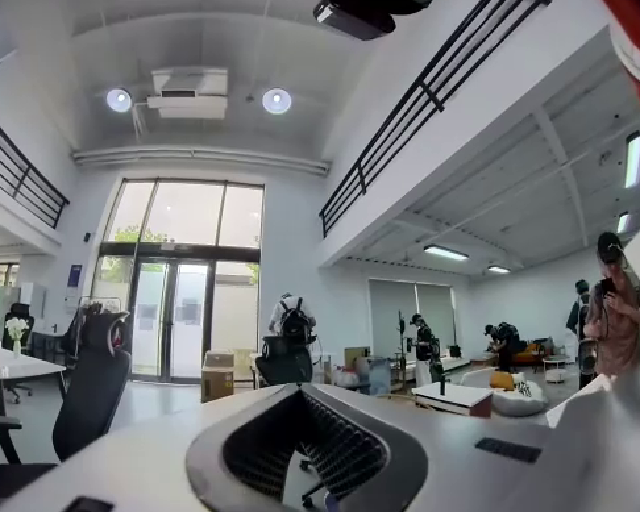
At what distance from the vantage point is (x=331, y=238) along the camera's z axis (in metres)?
3.83

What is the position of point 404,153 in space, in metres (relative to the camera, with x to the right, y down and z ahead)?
(1.041, -1.265, 2.290)

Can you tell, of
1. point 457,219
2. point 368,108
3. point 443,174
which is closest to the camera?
point 443,174

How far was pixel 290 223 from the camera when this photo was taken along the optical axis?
4.40 m

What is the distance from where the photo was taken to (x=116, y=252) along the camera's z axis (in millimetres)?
2989

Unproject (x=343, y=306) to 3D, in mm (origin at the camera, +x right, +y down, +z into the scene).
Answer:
(507, 1068, 4180)

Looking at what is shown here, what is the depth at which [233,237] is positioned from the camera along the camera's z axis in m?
4.05

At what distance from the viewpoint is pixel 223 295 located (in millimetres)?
3622

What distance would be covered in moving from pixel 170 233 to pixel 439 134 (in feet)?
15.67

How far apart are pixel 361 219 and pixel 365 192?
0.44 meters

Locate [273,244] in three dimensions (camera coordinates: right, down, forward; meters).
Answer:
(-0.970, -0.260, 4.094)

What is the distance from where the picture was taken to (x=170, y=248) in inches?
136.63

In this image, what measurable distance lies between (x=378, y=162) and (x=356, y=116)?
169.2 cm

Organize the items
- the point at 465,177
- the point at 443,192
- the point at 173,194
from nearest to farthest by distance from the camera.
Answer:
the point at 465,177
the point at 443,192
the point at 173,194

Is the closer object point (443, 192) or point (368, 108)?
point (443, 192)

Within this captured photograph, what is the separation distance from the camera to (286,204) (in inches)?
178.45

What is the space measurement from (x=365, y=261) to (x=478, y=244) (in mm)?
2473

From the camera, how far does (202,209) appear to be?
4.03 metres

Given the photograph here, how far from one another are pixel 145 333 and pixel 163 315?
54.3 centimetres

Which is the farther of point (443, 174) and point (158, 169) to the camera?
point (158, 169)

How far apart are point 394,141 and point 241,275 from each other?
3548 millimetres

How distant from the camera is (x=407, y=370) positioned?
387.7 centimetres
